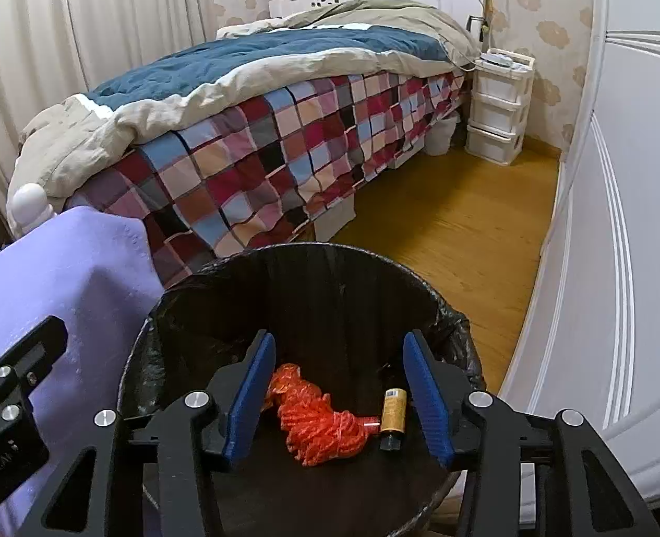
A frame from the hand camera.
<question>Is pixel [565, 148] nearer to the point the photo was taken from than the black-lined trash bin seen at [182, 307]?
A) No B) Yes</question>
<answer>A</answer>
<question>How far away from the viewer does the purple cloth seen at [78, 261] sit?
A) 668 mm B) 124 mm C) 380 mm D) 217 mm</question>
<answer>D</answer>
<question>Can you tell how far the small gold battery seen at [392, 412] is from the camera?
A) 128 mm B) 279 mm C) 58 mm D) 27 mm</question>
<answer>B</answer>
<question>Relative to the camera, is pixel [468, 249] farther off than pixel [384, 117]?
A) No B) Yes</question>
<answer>B</answer>
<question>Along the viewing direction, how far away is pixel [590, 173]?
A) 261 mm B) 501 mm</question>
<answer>B</answer>
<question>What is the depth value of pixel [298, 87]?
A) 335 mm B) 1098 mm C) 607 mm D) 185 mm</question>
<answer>C</answer>
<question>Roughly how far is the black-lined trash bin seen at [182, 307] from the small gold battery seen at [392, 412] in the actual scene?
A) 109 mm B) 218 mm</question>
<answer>B</answer>
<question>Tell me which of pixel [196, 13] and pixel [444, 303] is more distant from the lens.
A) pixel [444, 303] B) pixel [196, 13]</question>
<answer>B</answer>
